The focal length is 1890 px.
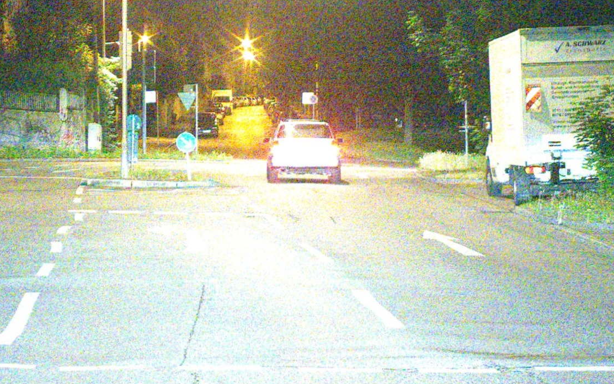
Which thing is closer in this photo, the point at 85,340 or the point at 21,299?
the point at 85,340

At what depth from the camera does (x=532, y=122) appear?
32563 mm

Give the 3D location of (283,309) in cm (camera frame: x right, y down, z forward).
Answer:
(-19, 94, 1532)

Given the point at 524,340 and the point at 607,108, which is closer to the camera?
the point at 524,340

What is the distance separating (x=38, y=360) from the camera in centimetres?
1200

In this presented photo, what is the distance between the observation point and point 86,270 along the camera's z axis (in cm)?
1856

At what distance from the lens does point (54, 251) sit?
20.7 meters

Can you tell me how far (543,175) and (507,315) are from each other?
724 inches

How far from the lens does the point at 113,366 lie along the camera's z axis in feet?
38.7

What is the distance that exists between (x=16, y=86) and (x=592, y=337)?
191ft

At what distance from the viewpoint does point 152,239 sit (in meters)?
22.9

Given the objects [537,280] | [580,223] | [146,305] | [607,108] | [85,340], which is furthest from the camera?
[607,108]

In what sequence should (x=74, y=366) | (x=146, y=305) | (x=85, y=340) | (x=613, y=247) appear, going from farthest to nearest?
1. (x=613, y=247)
2. (x=146, y=305)
3. (x=85, y=340)
4. (x=74, y=366)

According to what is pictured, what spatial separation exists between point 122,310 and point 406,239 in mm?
9531

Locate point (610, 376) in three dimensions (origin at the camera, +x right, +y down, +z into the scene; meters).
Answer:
(1.83, 1.10, 11.45)

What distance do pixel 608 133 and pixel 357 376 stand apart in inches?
729

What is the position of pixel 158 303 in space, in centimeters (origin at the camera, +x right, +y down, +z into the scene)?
(-121, 91, 1548)

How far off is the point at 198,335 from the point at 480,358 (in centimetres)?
217

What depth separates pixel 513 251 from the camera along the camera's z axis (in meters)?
22.7

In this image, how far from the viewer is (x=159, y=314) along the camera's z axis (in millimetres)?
14577

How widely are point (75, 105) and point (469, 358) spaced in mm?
61558

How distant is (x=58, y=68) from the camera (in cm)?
7246

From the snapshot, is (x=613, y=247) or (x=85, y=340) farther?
(x=613, y=247)
